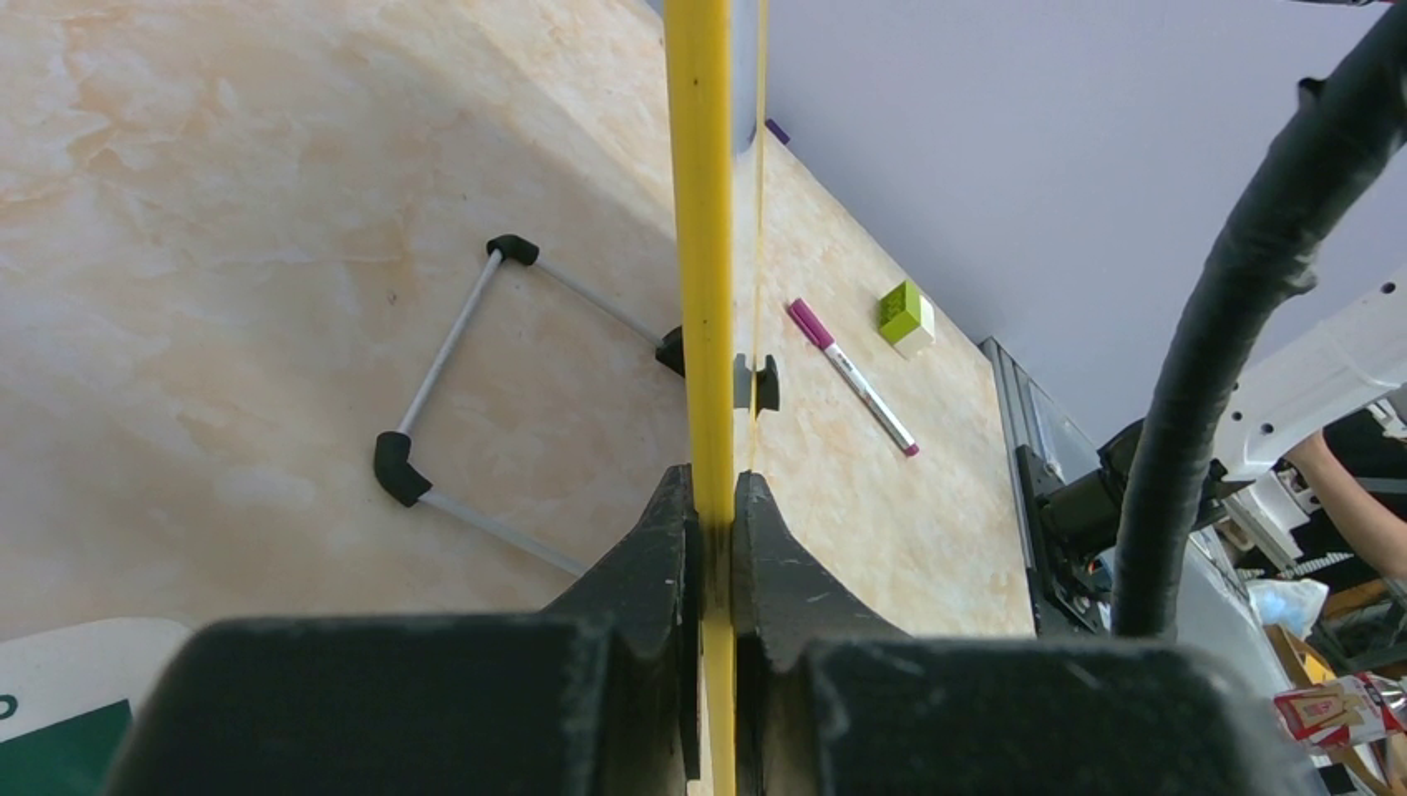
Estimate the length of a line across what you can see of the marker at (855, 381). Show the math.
Actual size ≈ 14.2 cm
Opposite edges: (793, 304), (915, 455)
Apparent size = √((915 − 793)² + (455 − 304)²) = 194 px
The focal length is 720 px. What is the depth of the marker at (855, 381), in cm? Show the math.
Distance = focal length × actual size / apparent size = 720 × 14.2 / 194 = 52.7 cm
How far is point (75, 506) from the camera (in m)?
0.17
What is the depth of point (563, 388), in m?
0.32
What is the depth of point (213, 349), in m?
0.22
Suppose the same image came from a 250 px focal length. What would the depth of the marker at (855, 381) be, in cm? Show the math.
Distance = focal length × actual size / apparent size = 250 × 14.2 / 194 = 18.3 cm
